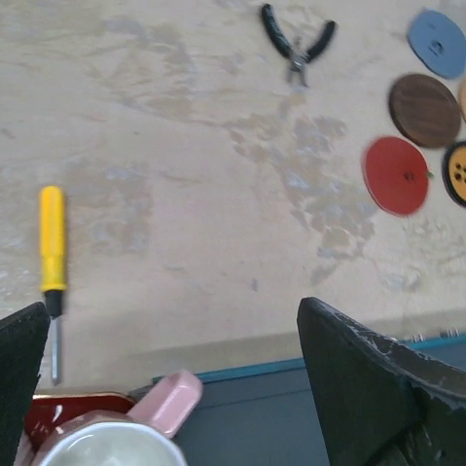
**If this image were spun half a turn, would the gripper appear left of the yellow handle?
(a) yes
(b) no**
(a)

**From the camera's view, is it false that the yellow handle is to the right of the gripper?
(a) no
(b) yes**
(b)

